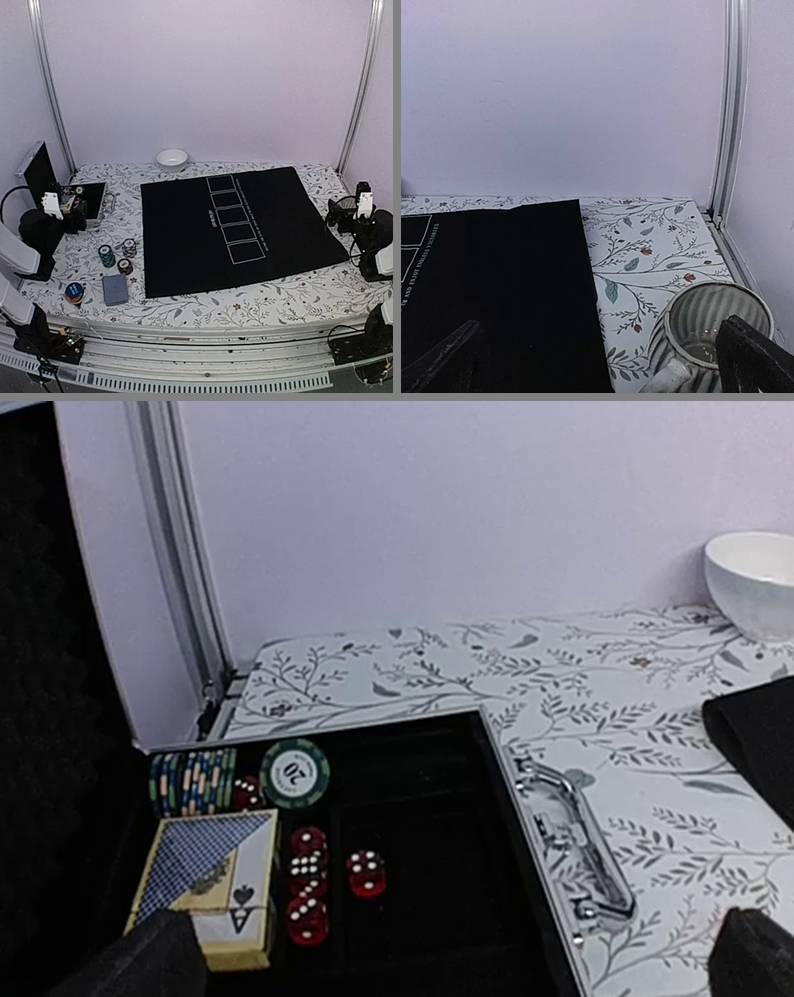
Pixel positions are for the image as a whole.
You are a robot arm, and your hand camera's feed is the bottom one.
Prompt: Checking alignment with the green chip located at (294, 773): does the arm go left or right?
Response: Should be left.

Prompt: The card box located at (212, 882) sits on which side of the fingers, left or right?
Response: That's left.

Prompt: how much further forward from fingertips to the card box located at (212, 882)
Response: Still 12cm.

